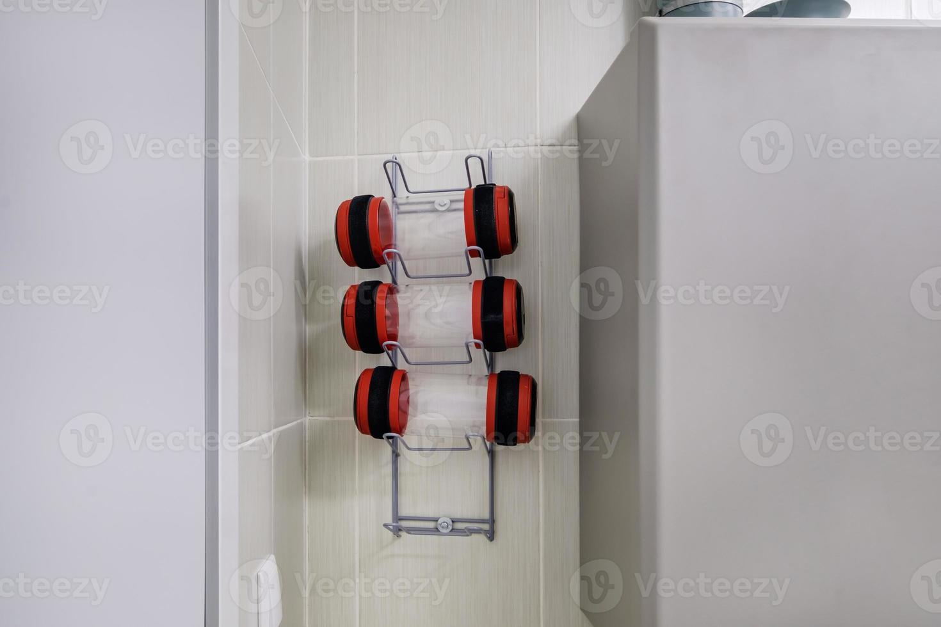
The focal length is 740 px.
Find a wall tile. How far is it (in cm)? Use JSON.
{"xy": [255, 256], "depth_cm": 86.1}
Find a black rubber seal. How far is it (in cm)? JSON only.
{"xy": [492, 314], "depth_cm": 100.1}
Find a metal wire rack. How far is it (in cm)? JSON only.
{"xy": [396, 350], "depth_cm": 108.5}
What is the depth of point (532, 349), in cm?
110.3
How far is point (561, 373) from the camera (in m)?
1.099
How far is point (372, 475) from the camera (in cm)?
110.8
